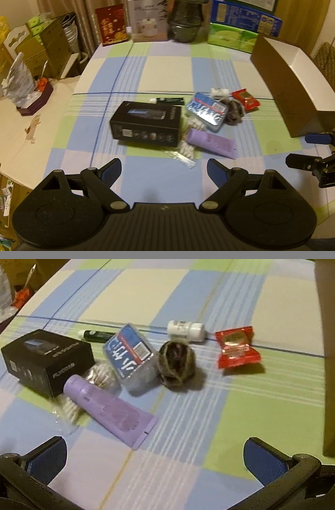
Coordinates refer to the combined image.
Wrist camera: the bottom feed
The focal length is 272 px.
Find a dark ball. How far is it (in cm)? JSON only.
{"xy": [176, 360], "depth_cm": 30.5}
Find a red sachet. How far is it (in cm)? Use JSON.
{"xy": [236, 346], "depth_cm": 30.9}
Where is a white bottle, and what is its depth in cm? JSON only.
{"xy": [187, 329], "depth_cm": 35.7}
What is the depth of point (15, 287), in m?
1.203
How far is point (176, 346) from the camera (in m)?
0.309
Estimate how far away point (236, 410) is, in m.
0.285
